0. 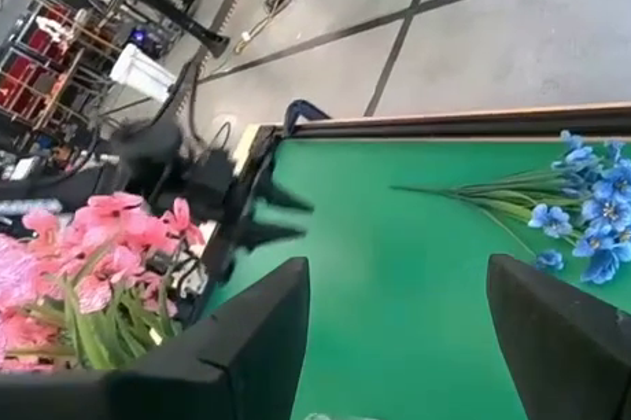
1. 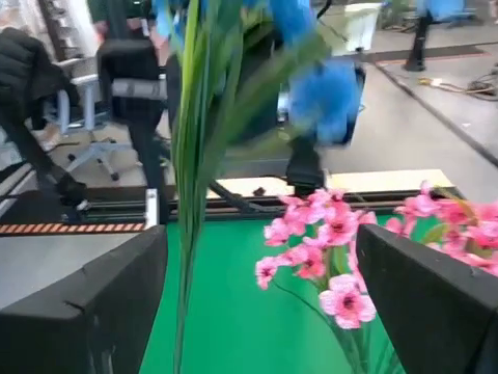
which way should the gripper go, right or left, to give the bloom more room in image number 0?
left
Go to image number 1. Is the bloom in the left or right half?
right
